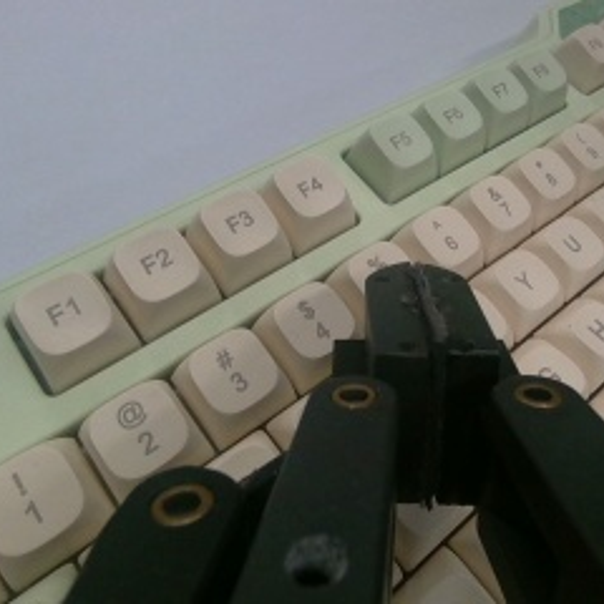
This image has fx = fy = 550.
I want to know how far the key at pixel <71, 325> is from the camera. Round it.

Around 10 centimetres.

